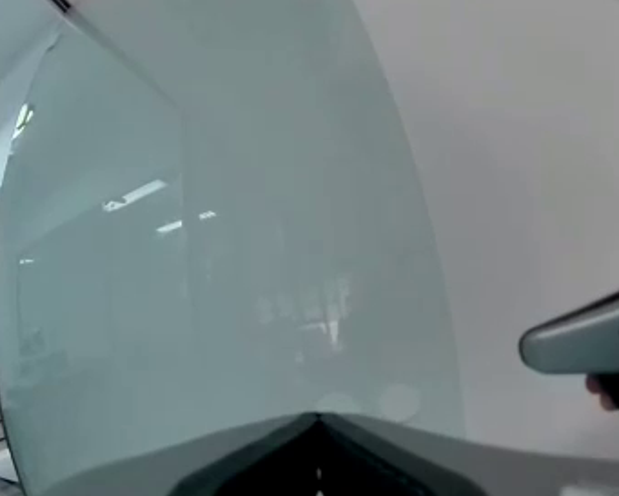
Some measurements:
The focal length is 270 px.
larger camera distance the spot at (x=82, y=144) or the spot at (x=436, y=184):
The spot at (x=82, y=144)
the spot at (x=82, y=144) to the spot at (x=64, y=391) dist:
16.5 in
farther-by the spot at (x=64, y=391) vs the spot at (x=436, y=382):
2.4 in
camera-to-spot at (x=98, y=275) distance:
12.9 in
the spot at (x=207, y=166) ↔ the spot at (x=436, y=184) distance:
10.8 in
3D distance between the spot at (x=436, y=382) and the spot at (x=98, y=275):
17.8 in
